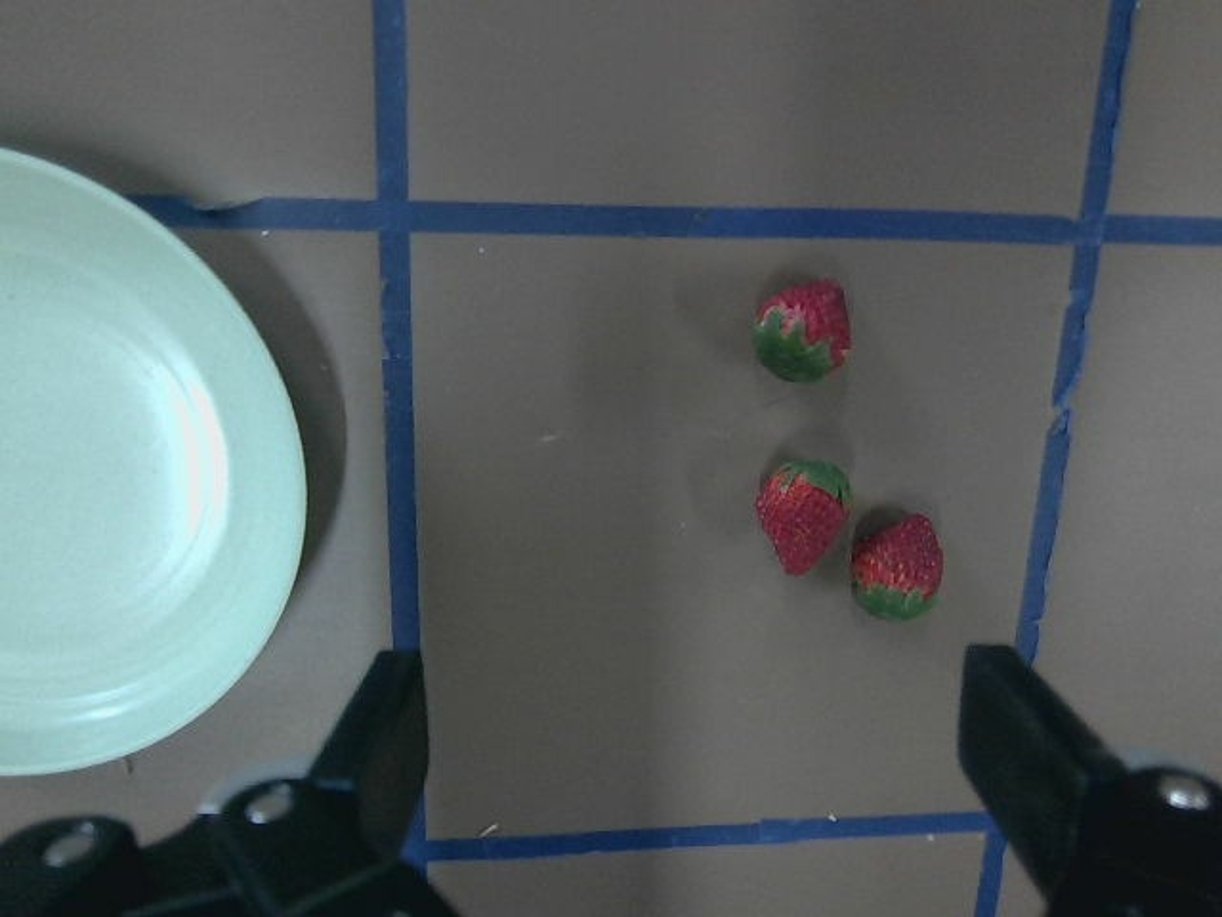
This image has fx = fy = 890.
the small red strawberry at <804, 501> grasp width:
3.1 cm.
the plate at <155, 469> distance from the small red strawberry at <804, 501>:
21.4 cm.
distance from camera to the small red strawberry at <804, 501>:
29.8 cm.
